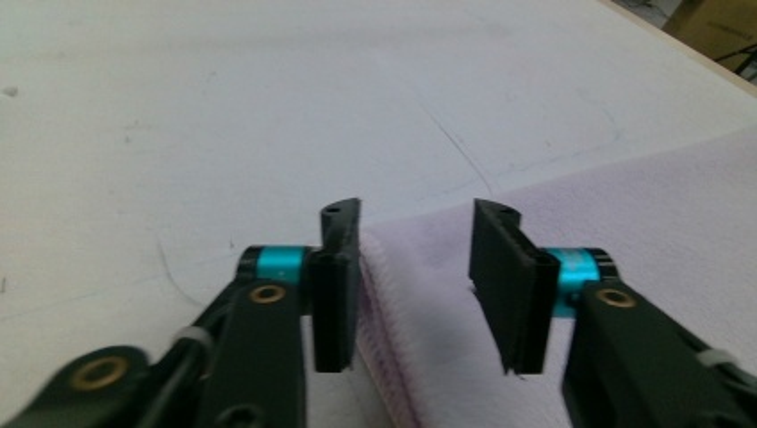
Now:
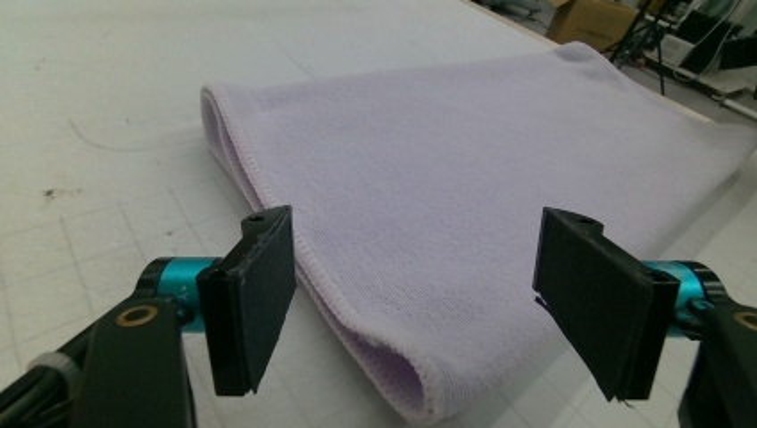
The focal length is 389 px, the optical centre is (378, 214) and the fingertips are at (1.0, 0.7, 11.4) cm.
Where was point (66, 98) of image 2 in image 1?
[157, 199]
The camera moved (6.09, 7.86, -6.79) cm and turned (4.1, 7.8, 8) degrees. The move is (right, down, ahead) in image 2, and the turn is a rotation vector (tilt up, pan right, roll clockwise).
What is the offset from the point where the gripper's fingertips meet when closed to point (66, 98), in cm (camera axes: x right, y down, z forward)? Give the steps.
Same point in image 1: (157, 199)
Lens distortion: small
With the camera's turn undone = (157, 199) rotated by (-4.1, -7.8, -8) degrees = (82, 265)
Parallax in y = 265 - 98 = 167 px
Pixels from centre = 265 - 214 = 51 px
Depth = (focal length × move down - pixels from centre × move ahead) / parallax = (389 × 7.86 - 51 × (-6.79)) / 167 = (3057.54 - (-346.29)) / 167 = 3403.83 / 167 = 20.4 cm
Right of the camera ≈ -16.6 cm
Down from the camera ≈ -6.1 cm
Offset = (right, down, depth) - fingertips = (-16.6, -6.1, 20.4) - (1.0, 0.7, 11.4) = (-17.6, -6.8, 9.0) cm
Between the fingers? no
